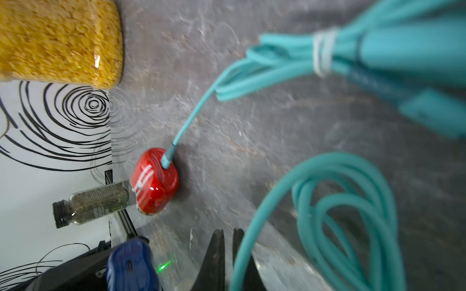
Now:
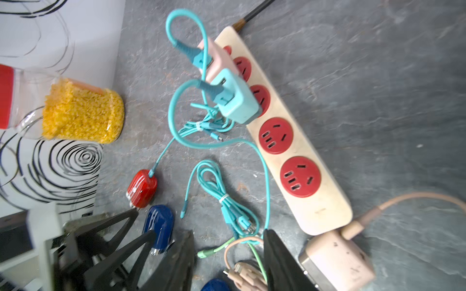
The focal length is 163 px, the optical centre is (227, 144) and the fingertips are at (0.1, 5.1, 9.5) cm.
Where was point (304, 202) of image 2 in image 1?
out of view
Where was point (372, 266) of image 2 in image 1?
out of view
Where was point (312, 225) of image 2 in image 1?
out of view
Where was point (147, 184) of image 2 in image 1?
[160, 182]
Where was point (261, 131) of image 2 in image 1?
out of view
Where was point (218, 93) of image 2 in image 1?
out of view
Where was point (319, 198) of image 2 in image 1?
out of view
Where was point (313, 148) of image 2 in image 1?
out of view
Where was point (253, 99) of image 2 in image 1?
out of view
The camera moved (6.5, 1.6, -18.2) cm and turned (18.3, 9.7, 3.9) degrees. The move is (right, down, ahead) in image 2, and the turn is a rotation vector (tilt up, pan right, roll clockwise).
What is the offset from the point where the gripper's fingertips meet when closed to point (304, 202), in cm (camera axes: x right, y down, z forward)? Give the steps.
In image 1: out of view, so can't triangulate
Estimated depth ≈ 15.5 cm
Right of the camera ≈ 7.3 cm
Down from the camera ≈ 5.1 cm
From the fingertips = (right, down, depth) − fingertips = (7.3, 5.1, 15.5) − (0.1, 5.1, 9.5) = (7.2, 0.0, 6.0) cm
Between the fingers? no
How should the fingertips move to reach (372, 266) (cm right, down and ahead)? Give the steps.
In image 1: out of view, so can't triangulate
Estimated depth ≈ 13.9 cm
Right of the camera ≈ 12.4 cm
Down from the camera ≈ 9.7 cm
From the fingertips = (right, down, depth) − fingertips = (12.4, 9.7, 13.9) − (0.1, 5.1, 9.5) = (12.3, 4.6, 4.4) cm
Between the fingers? no
